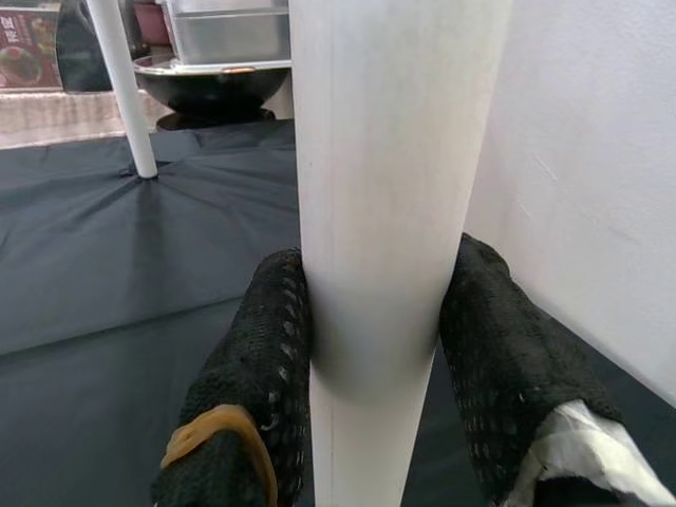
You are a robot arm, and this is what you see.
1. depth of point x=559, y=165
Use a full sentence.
In this image, the depth of point x=559, y=165 is roughly 31.2 cm.
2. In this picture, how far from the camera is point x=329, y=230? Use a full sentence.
The distance from the camera to point x=329, y=230 is 7.1 cm.
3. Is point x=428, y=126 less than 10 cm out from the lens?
Yes.
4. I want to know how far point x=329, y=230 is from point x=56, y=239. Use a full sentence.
As the crow flies, point x=329, y=230 to point x=56, y=239 is 44.9 cm.
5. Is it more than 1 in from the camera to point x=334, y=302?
Yes.
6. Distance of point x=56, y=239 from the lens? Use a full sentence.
From the lens, point x=56, y=239 is about 42.3 cm away.
